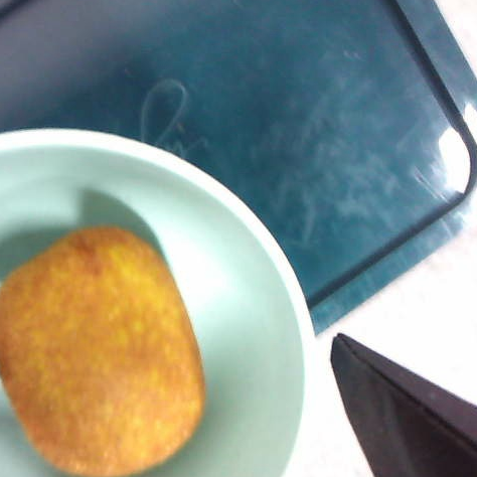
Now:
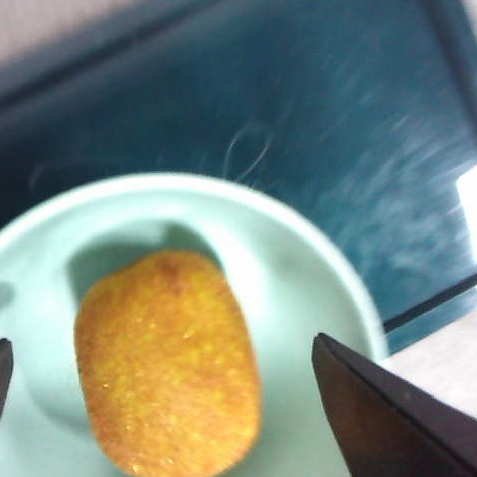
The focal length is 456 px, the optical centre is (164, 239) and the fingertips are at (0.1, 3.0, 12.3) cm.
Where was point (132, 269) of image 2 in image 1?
[44, 254]
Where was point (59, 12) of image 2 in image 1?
out of view
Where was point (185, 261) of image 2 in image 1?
[102, 236]
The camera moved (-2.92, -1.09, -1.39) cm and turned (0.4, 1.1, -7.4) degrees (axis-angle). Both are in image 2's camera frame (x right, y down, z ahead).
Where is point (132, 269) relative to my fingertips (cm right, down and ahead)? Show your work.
In image 1: (44, 254)
Lens distortion: small
Corrected for the turn = (44, 254) rotated by (-0.4, -1.1, 7.4) degrees = (33, 241)
Disparity in x = 33 - 132 = -99 px
Pixels from centre = 33 - 164 = -131 px
Depth = (focal length * move right - pixels from centre * move ahead) / disparity = (456 * (-2.92) - (-131) * (-1.39)) / (-99) = (-1331.52 - 182.09) / (-99) = -1513.61 / (-99) = 15.3 cm
Right of the camera = (x - centre x) * depth / focal length = (132 - 164) * 15.3 / 456 = -1.1 cm
Down from the camera = (y - centre y) * depth / focal length = (269 - 239) * 15.3 / 456 = 1.0 cm
Offset = (right, down, depth) - fingertips = (-1.1, 1.0, 15.3) - (0.1, 3.0, 12.3) = (-1.2, -2.0, 3.0) cm
Between the fingers? no
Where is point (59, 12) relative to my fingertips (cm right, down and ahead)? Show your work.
In image 1: out of view, so can't triangulate
Depth ~ 16.6 cm
Right of the camera = (x - centre x) * depth / focal length = (59 - 164) * 16.6 / 456 = -3.8 cm
Down from the camera = (y - centre y) * depth / focal length = (12 - 239) * 16.6 / 456 = -8.3 cm
Offset = (right, down, depth) - fingertips = (-3.8, -8.3, 16.6) - (0.1, 3.0, 12.3) = (-3.9, -11.3, 4.3) cm
Between the fingers? no
